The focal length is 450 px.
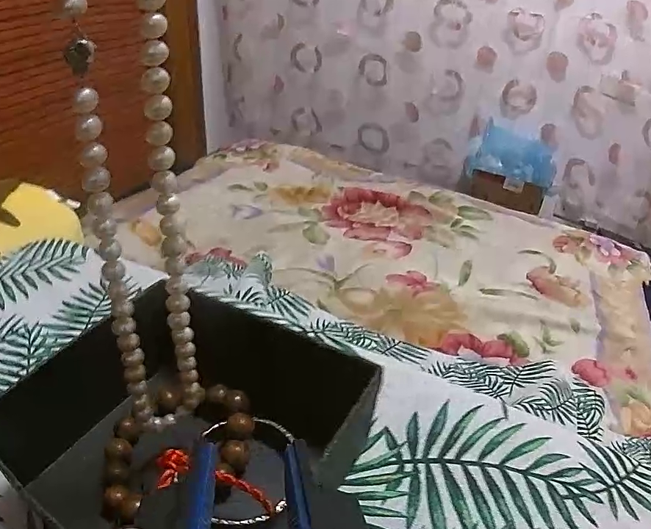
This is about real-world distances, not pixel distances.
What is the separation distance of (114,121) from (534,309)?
1.100 m

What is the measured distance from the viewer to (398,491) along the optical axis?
19.0 centimetres

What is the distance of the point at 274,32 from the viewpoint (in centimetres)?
194.5

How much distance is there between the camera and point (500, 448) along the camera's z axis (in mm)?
212

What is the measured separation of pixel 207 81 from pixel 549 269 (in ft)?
5.983

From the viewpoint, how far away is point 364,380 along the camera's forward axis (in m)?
0.182

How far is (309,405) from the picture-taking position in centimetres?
19.9

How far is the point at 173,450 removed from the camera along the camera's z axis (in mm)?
191

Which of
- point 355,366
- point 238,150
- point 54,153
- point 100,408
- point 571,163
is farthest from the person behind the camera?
point 571,163

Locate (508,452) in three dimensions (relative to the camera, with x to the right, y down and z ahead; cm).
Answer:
(9.9, 9.2, 20.9)

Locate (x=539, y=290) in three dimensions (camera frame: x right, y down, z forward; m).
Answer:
(0.463, 0.038, 0.899)

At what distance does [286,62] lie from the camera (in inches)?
78.79

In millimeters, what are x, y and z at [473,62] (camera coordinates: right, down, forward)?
(646, -868, 1718)

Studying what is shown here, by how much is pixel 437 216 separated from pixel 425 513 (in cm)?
102.3

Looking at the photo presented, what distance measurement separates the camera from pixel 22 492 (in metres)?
0.114

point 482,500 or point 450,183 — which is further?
point 450,183

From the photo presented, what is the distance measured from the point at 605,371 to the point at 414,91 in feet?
4.933

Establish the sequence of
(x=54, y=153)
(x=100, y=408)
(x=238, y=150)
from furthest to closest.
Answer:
(x=238, y=150), (x=54, y=153), (x=100, y=408)

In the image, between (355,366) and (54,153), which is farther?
(54,153)

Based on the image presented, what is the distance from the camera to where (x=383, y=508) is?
181 millimetres

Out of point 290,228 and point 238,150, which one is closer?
point 290,228

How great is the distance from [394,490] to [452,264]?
81.4cm

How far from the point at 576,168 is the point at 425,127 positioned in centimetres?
68.5
